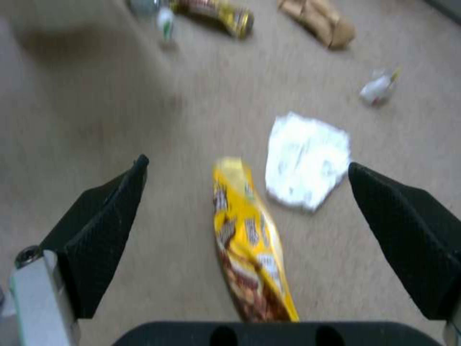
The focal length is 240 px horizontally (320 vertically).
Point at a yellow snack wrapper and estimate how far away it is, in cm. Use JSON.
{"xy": [250, 251], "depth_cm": 21.8}
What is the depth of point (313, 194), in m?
0.300
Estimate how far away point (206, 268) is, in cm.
24.3
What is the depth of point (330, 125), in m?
0.406
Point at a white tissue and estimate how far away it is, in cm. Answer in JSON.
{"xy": [309, 152], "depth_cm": 33.2}
